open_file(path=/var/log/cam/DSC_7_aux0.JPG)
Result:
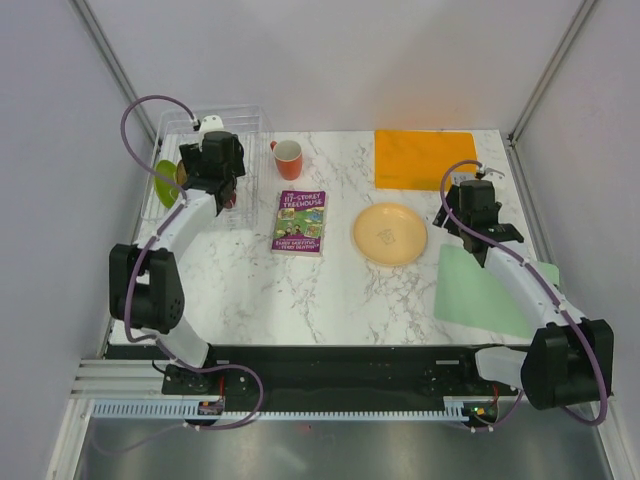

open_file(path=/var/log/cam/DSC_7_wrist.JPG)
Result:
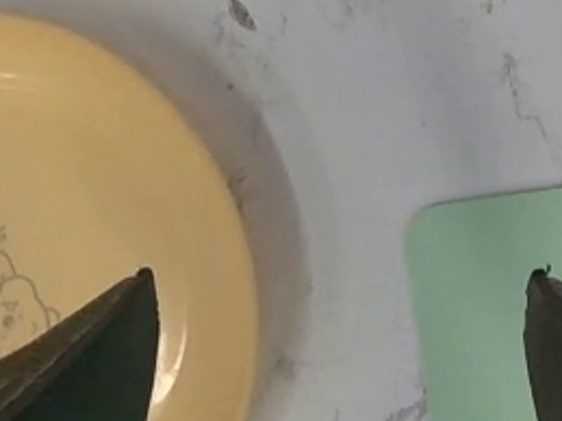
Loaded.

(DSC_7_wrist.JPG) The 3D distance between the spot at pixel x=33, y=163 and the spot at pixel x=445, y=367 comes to 16 cm.
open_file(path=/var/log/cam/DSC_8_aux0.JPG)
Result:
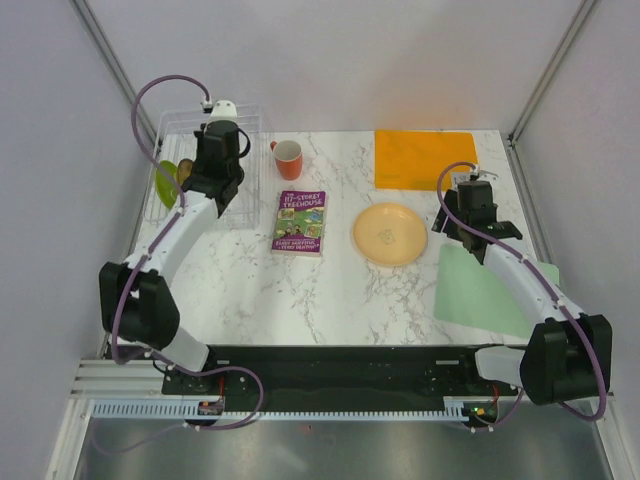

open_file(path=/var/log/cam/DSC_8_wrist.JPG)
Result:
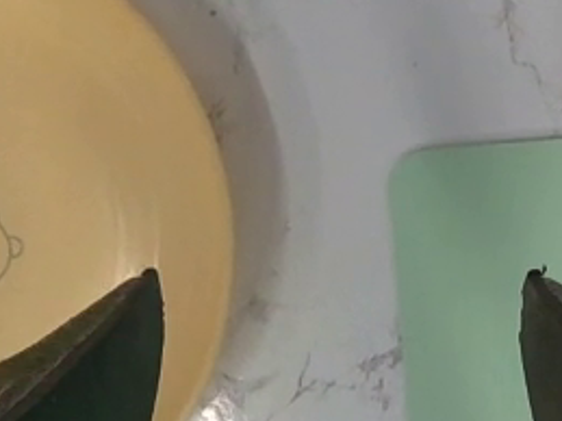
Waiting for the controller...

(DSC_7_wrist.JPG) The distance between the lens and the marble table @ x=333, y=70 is 28 cm.
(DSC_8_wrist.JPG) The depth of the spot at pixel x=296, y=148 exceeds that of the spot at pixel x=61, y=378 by 17 cm.
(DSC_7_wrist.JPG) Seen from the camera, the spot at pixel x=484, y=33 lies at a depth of 27 cm.
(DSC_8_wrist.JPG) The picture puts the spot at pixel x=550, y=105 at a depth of 25 cm.
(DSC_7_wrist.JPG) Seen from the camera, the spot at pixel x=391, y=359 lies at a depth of 28 cm.
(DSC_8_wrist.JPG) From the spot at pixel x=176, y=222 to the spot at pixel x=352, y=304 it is 6 cm.
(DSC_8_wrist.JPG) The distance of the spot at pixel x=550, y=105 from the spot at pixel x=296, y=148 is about 8 cm.
